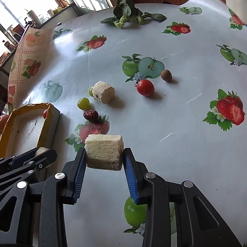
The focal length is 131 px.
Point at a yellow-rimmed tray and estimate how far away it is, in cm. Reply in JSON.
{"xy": [50, 117], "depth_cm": 26.3}
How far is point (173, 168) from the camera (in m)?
0.149
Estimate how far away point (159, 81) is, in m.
0.230
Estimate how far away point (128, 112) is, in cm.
22.9
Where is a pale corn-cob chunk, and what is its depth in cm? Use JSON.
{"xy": [104, 151], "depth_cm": 11.4}
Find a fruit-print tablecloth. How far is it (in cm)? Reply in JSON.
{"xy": [174, 120], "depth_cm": 18.3}
